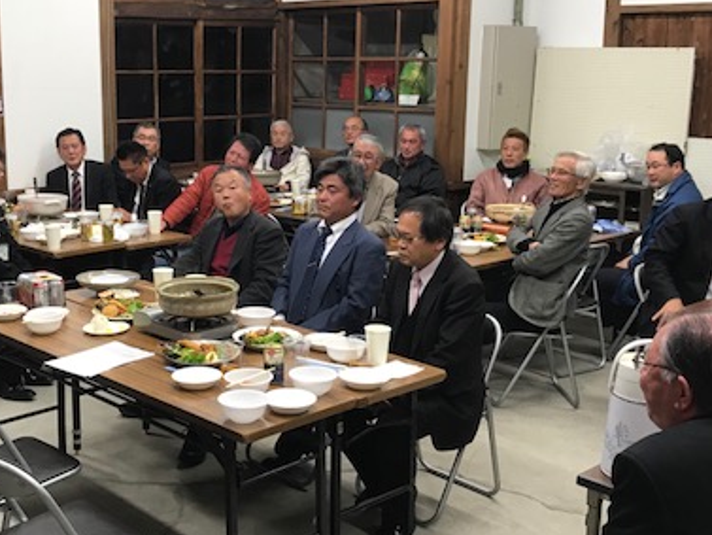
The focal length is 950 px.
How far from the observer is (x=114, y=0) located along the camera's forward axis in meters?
7.15

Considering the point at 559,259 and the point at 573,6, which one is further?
the point at 573,6

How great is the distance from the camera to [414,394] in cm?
325

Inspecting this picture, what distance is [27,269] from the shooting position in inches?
206

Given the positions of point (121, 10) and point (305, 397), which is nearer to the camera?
point (305, 397)

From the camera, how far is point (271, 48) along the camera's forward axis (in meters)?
8.57

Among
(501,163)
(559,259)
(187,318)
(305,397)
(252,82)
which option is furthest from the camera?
(252,82)

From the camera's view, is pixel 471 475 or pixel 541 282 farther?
pixel 541 282

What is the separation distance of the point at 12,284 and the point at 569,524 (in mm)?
2452

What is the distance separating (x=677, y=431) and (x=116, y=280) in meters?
2.97

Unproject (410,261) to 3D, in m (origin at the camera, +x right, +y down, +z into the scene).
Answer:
(0.20, -0.02, 3.55)

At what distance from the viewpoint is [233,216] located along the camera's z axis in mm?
4348

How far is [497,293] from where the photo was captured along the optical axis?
214 inches

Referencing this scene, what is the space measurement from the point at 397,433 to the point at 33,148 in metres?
4.52

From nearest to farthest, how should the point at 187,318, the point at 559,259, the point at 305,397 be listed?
the point at 305,397, the point at 187,318, the point at 559,259

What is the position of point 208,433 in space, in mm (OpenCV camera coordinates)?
(-433, 488, 2769)

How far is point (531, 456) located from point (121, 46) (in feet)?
15.7

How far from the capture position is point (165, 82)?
7.76m

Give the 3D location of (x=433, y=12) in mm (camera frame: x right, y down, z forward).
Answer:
(617, -2044, 7601)

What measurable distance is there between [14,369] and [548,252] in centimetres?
284

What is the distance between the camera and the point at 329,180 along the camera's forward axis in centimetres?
390

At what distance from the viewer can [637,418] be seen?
87.2 inches

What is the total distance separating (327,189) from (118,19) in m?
4.16
